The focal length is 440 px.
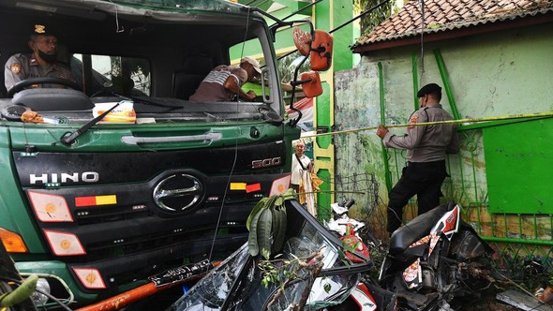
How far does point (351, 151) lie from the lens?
666 centimetres

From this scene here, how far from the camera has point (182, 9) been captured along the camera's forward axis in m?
3.28

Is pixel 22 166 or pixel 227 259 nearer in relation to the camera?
pixel 22 166

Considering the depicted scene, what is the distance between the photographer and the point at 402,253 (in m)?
3.44

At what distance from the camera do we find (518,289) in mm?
3603

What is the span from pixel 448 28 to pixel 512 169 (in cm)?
171

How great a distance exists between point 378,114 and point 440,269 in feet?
10.6

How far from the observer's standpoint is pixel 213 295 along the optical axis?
2798 mm

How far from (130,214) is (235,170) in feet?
2.65

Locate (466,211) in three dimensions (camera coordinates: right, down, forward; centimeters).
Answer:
(224, 66, 519)

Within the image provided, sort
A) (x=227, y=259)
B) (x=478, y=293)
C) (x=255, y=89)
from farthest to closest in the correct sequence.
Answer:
(x=255, y=89)
(x=478, y=293)
(x=227, y=259)

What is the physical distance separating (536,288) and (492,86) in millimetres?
2219

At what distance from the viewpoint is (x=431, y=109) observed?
15.6ft

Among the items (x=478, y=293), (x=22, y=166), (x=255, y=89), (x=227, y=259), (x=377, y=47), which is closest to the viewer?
(x=22, y=166)

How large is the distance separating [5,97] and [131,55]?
1.24m

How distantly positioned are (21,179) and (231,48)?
259 centimetres

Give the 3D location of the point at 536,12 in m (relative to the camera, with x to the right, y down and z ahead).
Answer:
(2.54, -1.40, 4.29)

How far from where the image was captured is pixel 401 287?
132 inches

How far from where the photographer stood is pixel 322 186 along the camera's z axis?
714 cm

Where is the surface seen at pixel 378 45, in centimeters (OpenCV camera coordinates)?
(137, -148, 592)

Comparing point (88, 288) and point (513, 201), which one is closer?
point (88, 288)

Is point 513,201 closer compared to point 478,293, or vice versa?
point 478,293

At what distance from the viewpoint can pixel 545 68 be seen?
178 inches
